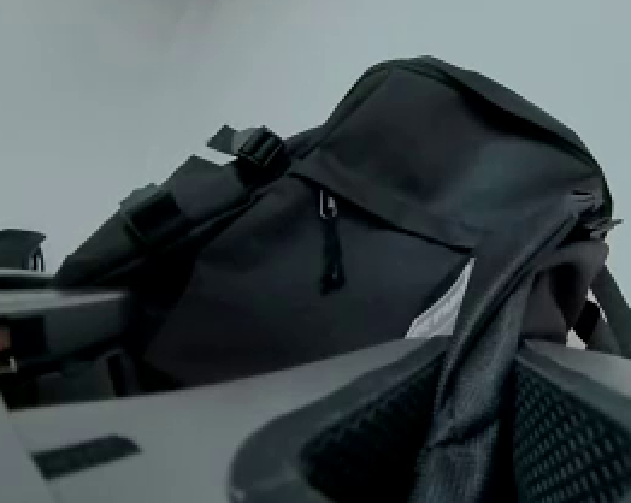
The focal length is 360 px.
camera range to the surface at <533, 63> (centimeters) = 52.0
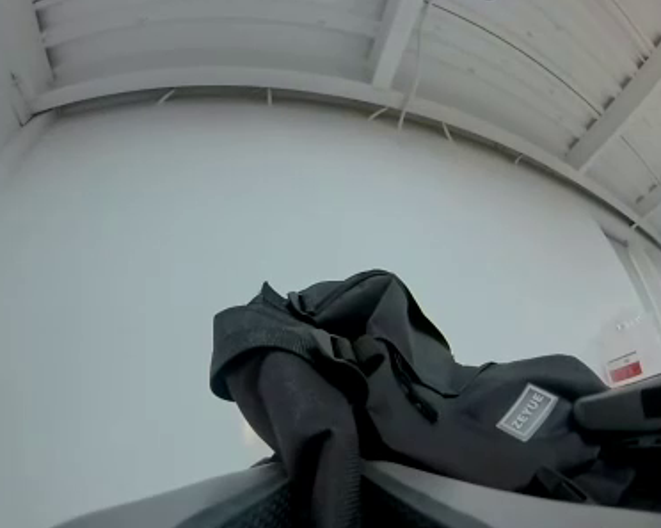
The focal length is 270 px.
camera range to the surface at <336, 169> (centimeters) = 112.8
